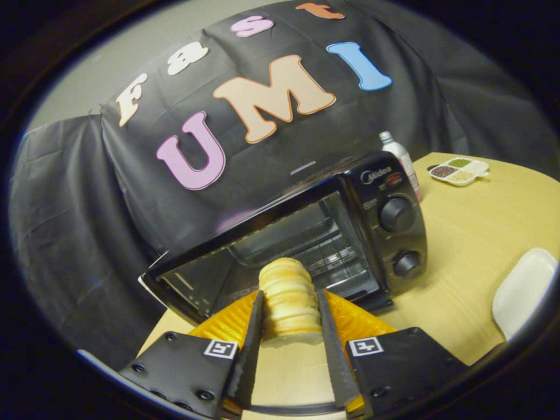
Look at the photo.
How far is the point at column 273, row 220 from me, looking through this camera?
17.0 cm
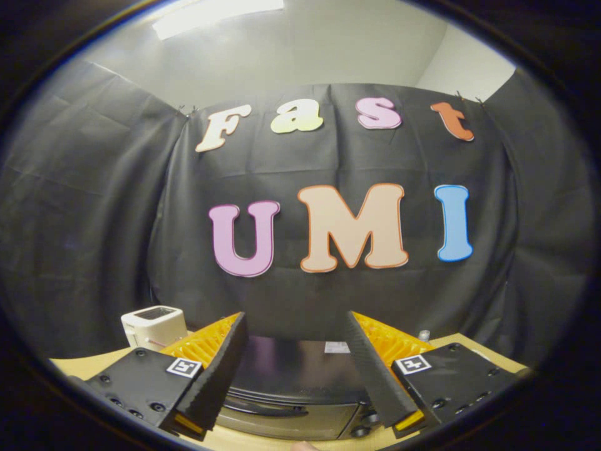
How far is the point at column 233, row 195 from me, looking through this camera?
74.8 cm
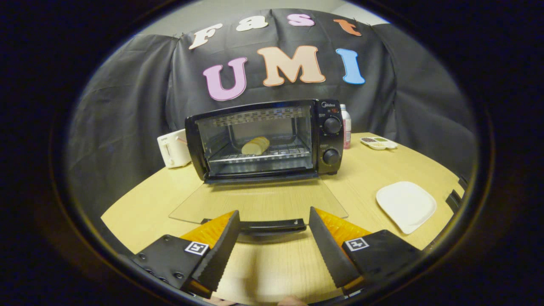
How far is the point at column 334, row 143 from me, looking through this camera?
28.1 cm
